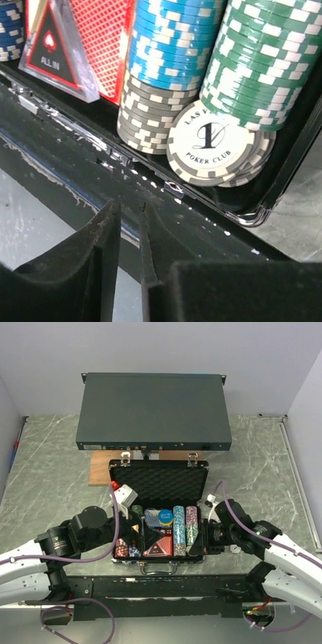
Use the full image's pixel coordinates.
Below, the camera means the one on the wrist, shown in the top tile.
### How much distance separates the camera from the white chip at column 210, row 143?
15.4 cm

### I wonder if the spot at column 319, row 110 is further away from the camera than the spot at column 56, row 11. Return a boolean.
False

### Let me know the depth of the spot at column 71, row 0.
18.9 cm

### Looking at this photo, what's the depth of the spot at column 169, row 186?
24.0 cm

